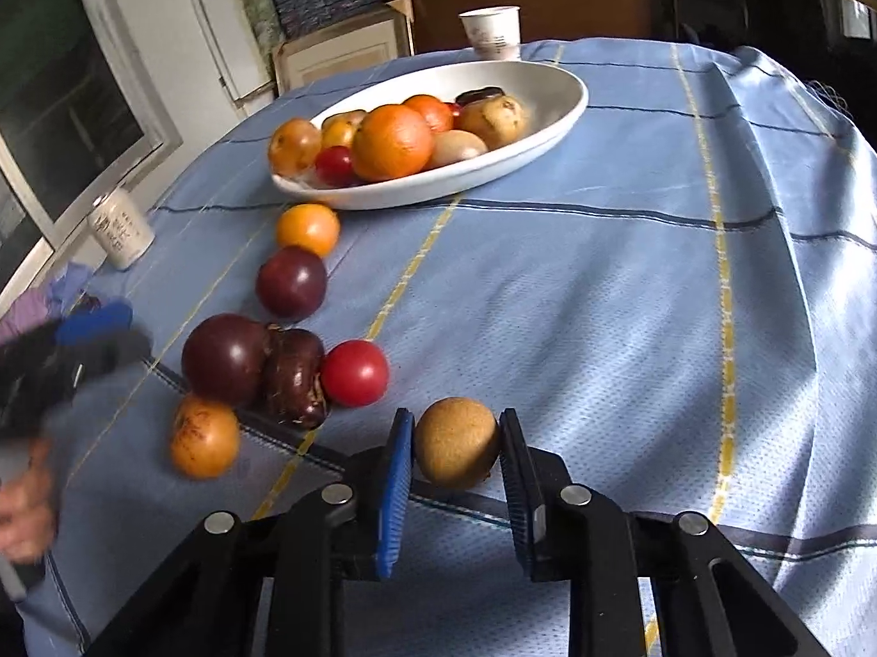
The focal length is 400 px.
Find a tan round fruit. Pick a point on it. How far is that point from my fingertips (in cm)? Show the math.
Where the fingertips would meet: pixel (461, 429), depth ~ 12.9 cm
Tan round fruit: pixel (456, 446), depth ~ 10.7 cm
Ahead = object depth - fingertip depth = 10.7 - 12.9 = -2.2 cm
Right of the fingertips ~ -0.1 cm
Down from the fingertips ~ -0.1 cm
Distance = sqrt(ahead**2 + right**2 + down**2) = sqrt((-2.2)**2 + (-0.1)**2 + (-0.1)**2) = 2.2 cm
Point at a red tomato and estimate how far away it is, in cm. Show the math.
Position in the image: (353, 371)
Edge pixels: (354, 340), (354, 407)
Size in pixels = 407 - 340 = 67 px
Physical size ~ 2.7 cm
Depth = focal length * physical size / size in pixels = 400 * 2.7 / 67 = 16.1 cm
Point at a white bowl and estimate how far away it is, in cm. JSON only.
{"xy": [552, 94], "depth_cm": 28.6}
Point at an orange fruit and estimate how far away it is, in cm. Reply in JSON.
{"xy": [311, 226], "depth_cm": 21.0}
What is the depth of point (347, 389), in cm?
14.6
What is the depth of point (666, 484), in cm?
11.0
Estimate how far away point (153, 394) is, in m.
0.195
